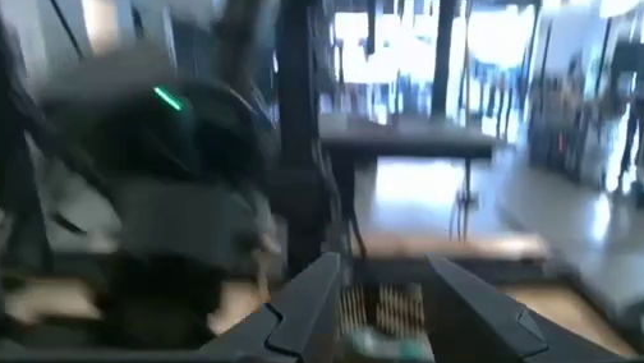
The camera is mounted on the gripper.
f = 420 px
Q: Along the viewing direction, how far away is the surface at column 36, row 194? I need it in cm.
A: 54.0 cm
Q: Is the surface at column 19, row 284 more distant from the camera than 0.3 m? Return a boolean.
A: true
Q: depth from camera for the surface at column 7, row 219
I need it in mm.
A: 525 mm
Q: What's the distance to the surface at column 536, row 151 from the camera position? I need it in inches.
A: 157.4 in
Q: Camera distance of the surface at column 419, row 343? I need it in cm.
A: 36.4 cm
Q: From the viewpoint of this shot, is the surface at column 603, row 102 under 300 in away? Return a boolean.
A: true
